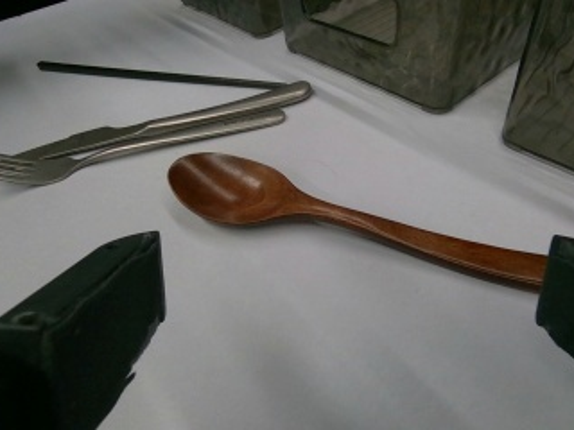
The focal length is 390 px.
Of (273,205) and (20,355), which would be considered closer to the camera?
(20,355)

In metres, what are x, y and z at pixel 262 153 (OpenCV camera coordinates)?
(-0.013, -0.035, 0.222)

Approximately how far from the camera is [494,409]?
4.56 inches

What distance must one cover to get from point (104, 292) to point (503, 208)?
6.31 inches

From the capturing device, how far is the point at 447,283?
147mm

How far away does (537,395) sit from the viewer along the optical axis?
11.6 cm

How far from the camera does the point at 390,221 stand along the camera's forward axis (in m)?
0.164

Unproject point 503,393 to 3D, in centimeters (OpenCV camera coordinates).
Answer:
(6.8, 5.6, 11.8)

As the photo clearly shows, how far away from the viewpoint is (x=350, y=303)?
5.88 inches

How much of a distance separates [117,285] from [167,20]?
38.7 centimetres

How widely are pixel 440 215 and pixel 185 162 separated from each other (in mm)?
124

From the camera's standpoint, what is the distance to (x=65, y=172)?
239 mm

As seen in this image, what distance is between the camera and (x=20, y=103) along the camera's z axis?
1.042 ft

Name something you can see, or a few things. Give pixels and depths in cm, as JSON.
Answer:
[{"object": "wooden spoon", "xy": [334, 210], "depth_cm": 17.1}]

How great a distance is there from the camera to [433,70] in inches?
8.09

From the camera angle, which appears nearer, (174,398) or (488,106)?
(174,398)

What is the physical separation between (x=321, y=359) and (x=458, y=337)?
4.8cm

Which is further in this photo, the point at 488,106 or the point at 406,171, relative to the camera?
the point at 488,106
